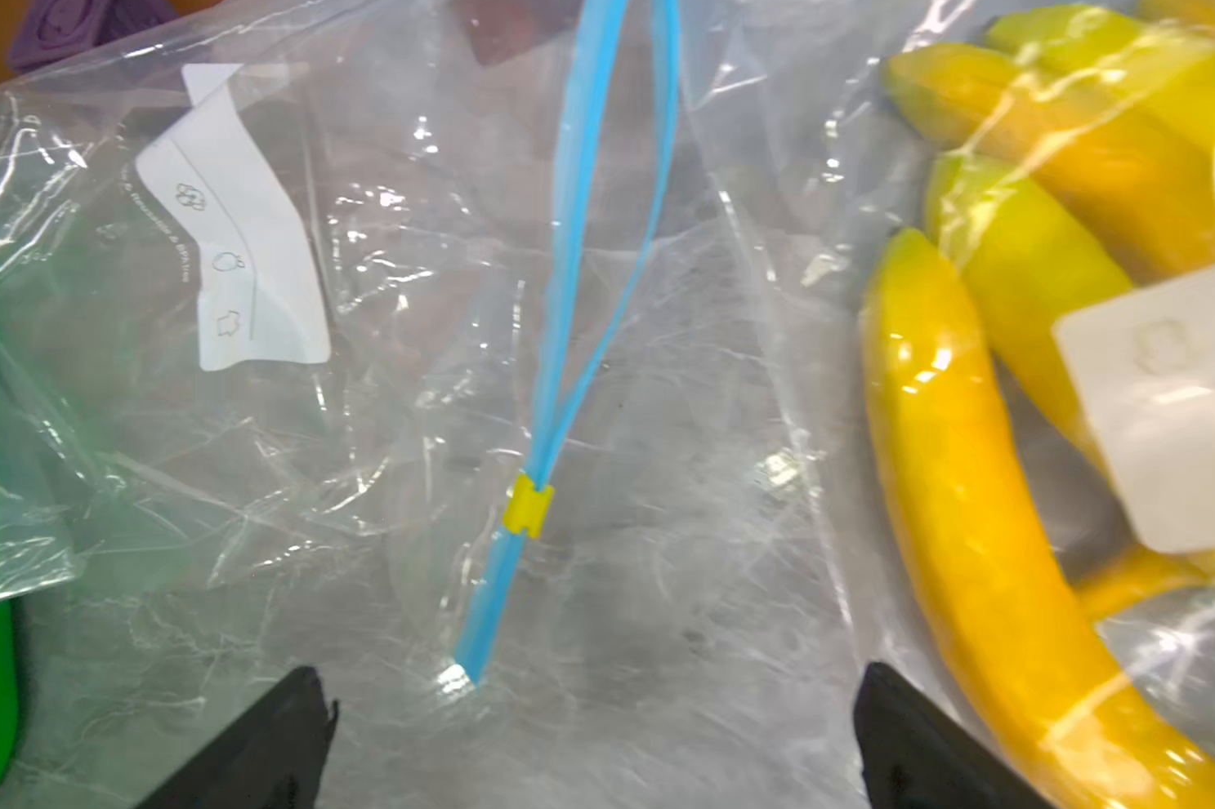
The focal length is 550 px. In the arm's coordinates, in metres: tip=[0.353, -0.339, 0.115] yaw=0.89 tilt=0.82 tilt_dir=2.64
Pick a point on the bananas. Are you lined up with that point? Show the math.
Bananas: pixel (962, 499)
Where the gripper would land, going straight down: (652, 642)
Offset right in the image ~ 0.090 m
Offset up in the image ~ 0.037 m
Image right, in the arm's axes = (cos(yaw), sin(yaw)) = (cos(0.89), sin(0.89)) = (0.629, 0.777)
Image up, in the arm's axes = (-sin(yaw), cos(yaw)) = (-0.777, 0.629)
Move = offset right * image right + offset up * image up = 0.090 * (0.629, 0.777) + 0.037 * (-0.777, 0.629) = (0.028, 0.093) m
Target = tip + move = (0.353, -0.339) + (0.028, 0.093) = (0.381, -0.246) m
Distance to move = sqrt(0.028**2 + 0.093**2) = 0.097 m
Lined up (within 0.02 m)? 0.097 >= 0.02, so no
